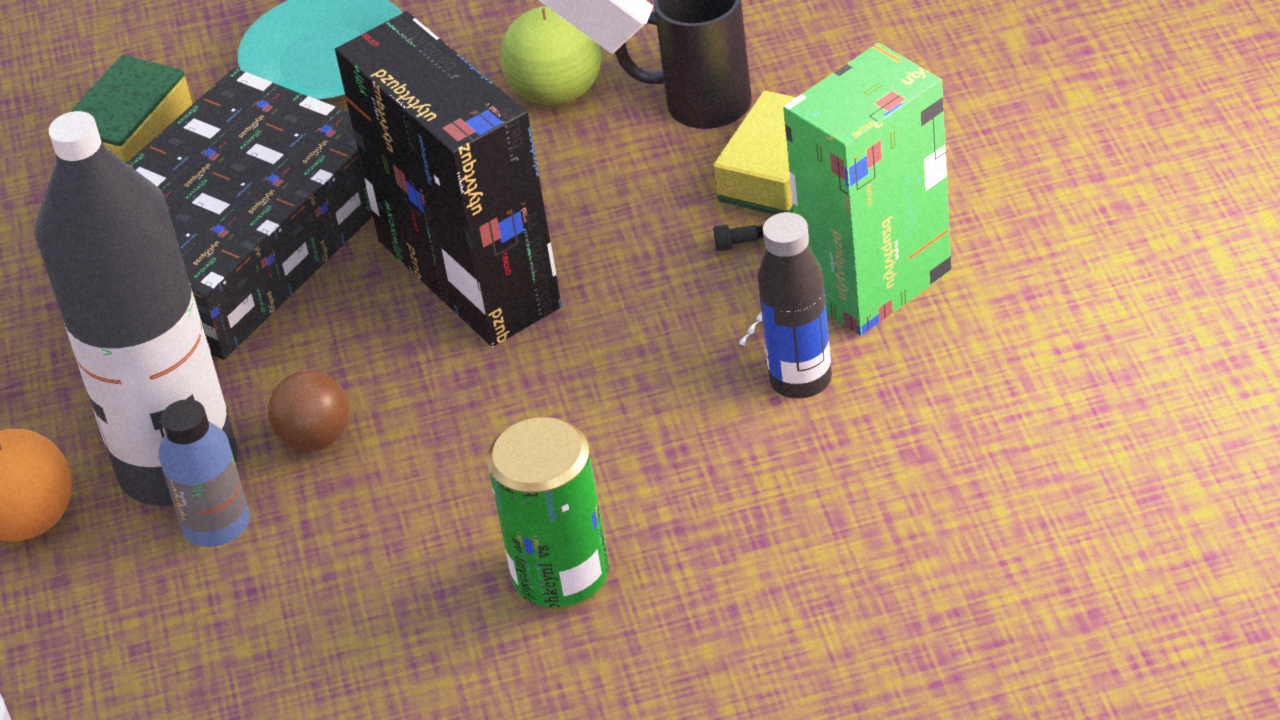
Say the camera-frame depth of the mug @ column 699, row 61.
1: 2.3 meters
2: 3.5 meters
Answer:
1
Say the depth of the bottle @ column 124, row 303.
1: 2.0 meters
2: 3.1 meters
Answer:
1
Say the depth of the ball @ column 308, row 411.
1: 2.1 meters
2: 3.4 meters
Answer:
1
